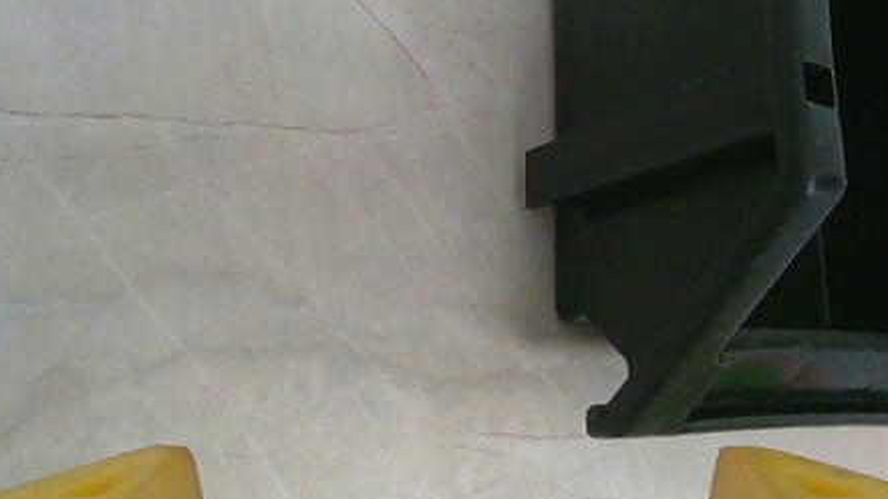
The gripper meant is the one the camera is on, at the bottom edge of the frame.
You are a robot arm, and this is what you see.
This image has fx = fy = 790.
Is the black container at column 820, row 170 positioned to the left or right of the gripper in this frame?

Right

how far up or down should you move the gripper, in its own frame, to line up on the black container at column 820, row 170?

Up 0.02 m

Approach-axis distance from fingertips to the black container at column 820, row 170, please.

0.04 m

